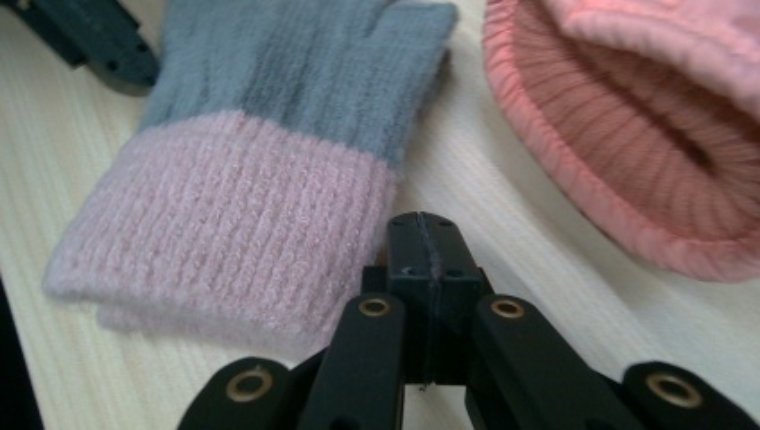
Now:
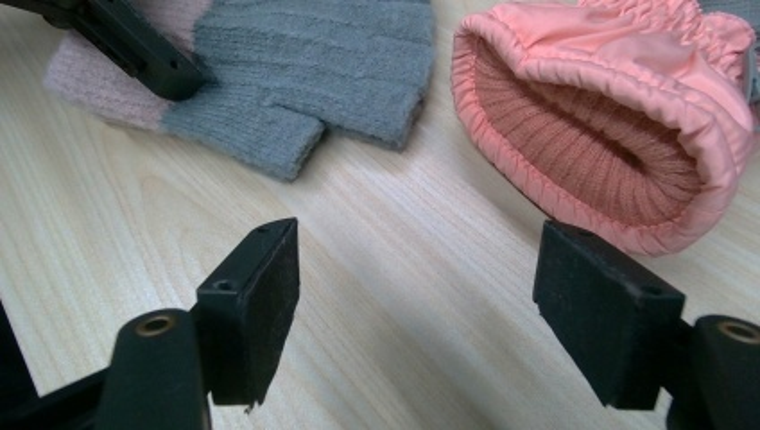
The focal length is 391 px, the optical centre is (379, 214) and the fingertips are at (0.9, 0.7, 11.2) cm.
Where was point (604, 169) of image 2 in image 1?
[659, 163]
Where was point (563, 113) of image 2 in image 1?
[617, 87]
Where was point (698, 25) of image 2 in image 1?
out of view
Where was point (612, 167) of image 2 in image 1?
[669, 162]
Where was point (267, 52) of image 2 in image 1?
out of view
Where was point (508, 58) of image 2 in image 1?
[555, 7]
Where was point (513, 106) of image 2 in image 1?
[555, 71]
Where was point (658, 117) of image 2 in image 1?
[750, 108]
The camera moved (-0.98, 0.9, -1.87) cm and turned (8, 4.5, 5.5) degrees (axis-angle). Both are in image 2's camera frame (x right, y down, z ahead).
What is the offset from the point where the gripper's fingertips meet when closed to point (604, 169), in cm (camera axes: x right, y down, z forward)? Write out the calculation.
In image 1: (659, 163)
Lens distortion: small
Corrected for the turn = (659, 163) rotated by (-8, -4.5, -5.5) degrees = (609, 195)
Disparity in y = 195 − 169 = 26 px
Pixels from centre = 195 − 214 = -19 px
Depth = (focal length × move down − pixels from centre × move ahead) / disparity = (391 × 0.9 − (-19) × (-1.87)) / 26 = (351.9 − 35.53) / 26 = 316.37 / 26 = 12.2 cm
Right of the camera = (x − centre x) × depth / focal length = (604 − 379) × 12.2 / 391 = 7.0 cm
Down from the camera = (y − centre y) × depth / focal length = (169 − 214) × 12.2 / 391 = -1.4 cm
Offset = (right, down, depth) − fingertips = (7.0, -1.4, 12.2) − (0.9, 0.7, 11.2) = (6.1, -2.1, 1.0) cm
Would the fingertips close on that exact spot? no
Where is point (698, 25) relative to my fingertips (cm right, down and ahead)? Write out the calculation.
In image 1: out of view, so can't triangulate
Depth by eye ≈ 12.0 cm
Right of the camera = (x − centre x) × depth / focal length = (698 − 379) × 12.0 / 391 = 9.8 cm
Down from the camera = (y − centre y) × depth / focal length = (25 − 214) × 12.0 / 391 = -5.8 cm
Offset = (right, down, depth) − fingertips = (9.8, -5.8, 12.0) − (0.9, 0.7, 11.2) = (8.9, -6.5, 0.8) cm
Would the fingertips close on that exact spot? no
